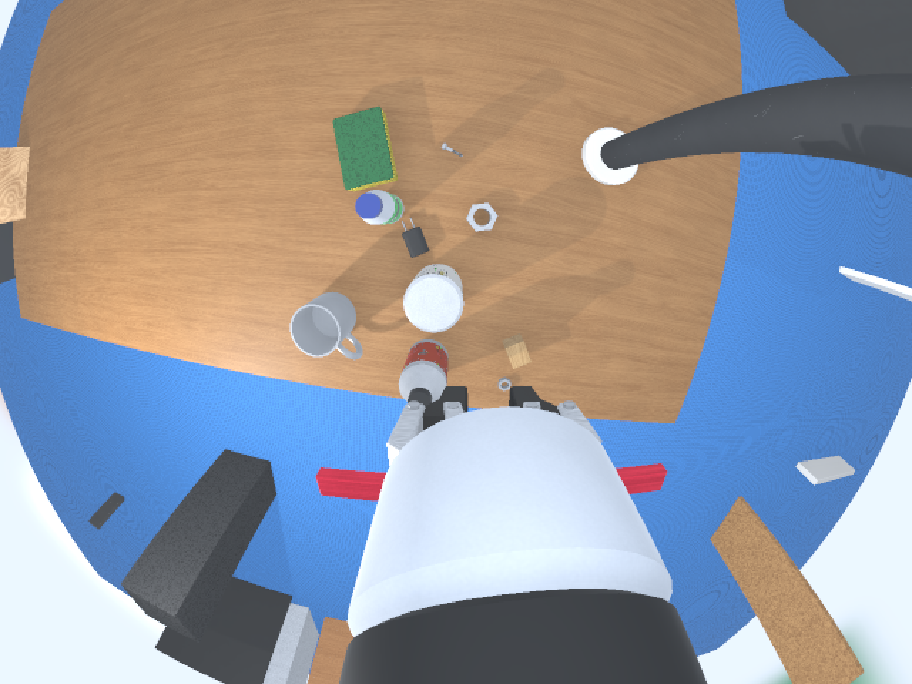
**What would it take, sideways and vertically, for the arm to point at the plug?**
Left 0.080 m / up 0.053 m

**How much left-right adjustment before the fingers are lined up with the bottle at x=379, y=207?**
Left 0.105 m

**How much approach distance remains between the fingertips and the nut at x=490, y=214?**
0.371 m

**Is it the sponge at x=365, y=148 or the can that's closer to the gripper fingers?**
The can

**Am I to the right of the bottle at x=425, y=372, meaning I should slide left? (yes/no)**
Yes

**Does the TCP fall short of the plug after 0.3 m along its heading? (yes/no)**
Yes

